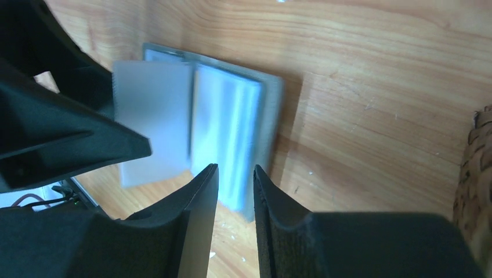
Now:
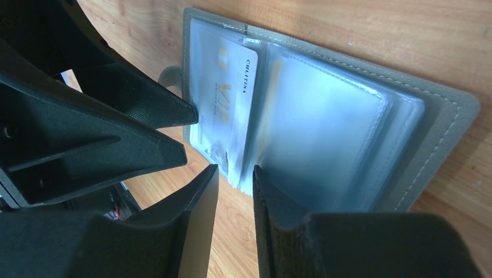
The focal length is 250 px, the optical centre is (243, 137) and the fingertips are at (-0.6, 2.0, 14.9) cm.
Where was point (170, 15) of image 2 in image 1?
[132, 48]
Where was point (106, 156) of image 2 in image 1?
[80, 148]
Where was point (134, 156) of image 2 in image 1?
[105, 148]
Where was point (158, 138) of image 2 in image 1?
[127, 132]
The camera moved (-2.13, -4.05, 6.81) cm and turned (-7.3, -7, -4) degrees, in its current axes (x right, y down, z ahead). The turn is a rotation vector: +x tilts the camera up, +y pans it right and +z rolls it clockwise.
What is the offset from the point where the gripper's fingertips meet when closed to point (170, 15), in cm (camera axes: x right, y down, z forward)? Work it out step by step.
Match in image 1: (132, 48)
Lens distortion: small
With the camera's turn undone = (132, 48) rotated by (7.3, 7, 4) degrees = (169, 8)
Shift in y = 8 - 15 = -7 px, too small to triangulate
Depth by eye: about 18.4 cm
Right of the camera = (x - centre x) * depth / focal length = (170 - 243) * 18.4 / 250 = -5.4 cm
Down from the camera = (y - centre y) * depth / focal length = (15 - 137) * 18.4 / 250 = -9.0 cm
Offset = (right, down, depth) - fingertips = (-5.4, -9.0, 18.4) - (-0.6, 2.0, 14.9) = (-4.8, -11.0, 3.5) cm
Between the fingers? no
